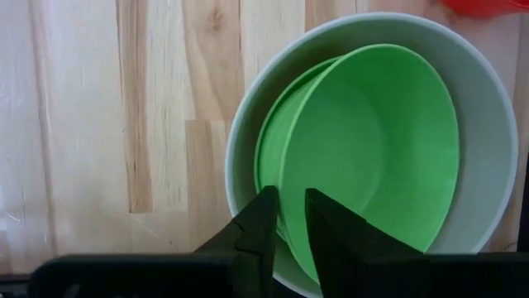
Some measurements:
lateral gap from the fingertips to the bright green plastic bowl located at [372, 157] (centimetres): 5.3 right
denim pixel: no denim in this image
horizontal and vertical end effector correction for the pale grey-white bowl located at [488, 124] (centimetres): 11.7 right / 1.8 up
